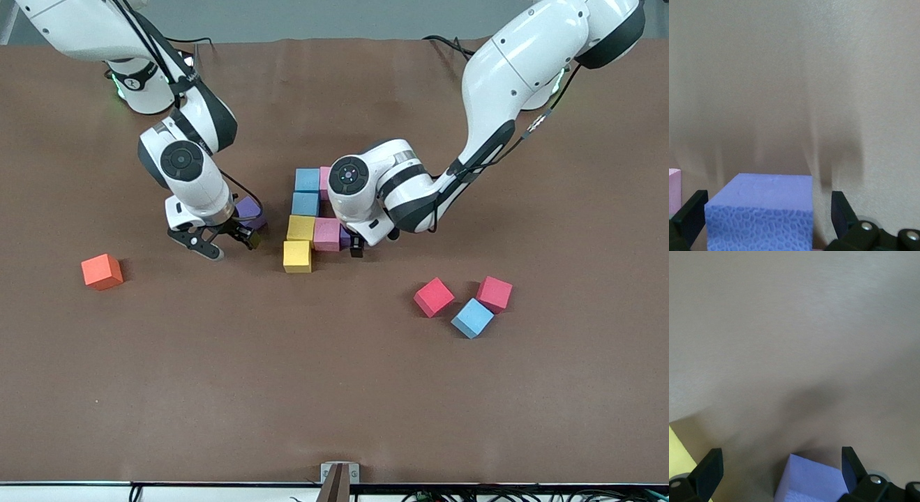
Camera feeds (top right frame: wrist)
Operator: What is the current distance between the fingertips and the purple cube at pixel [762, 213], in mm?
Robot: 56 mm
